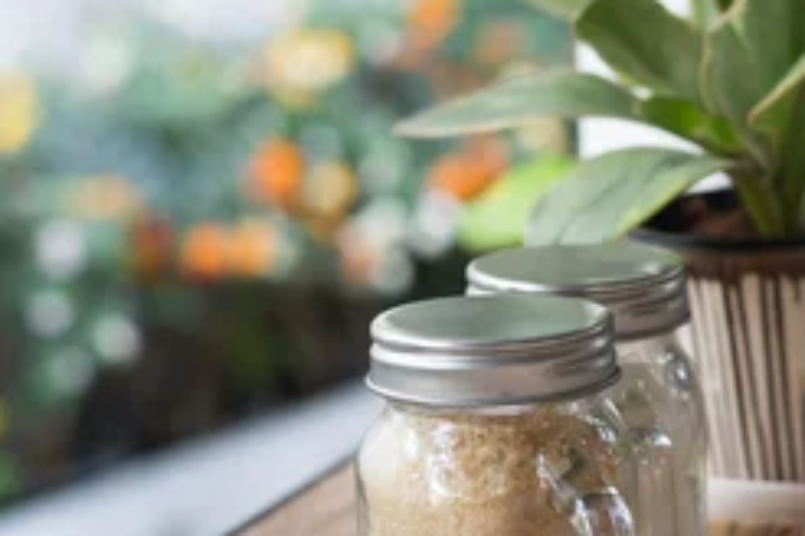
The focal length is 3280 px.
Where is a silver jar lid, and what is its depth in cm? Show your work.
Pixel: (492, 351)
Opposite edges: (371, 357), (613, 348)
Span in the image = √((613 − 371)² + (357 − 348)²) = 242 px
True span ≈ 5.4 cm
Distance = focal length × true span ÷ span in the image = 3280 × 5.4 ÷ 242 = 73.2 cm
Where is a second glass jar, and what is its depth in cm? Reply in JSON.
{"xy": [639, 403], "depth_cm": 81.0}
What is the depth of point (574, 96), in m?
0.904
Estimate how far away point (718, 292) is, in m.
0.909
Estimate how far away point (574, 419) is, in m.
0.739
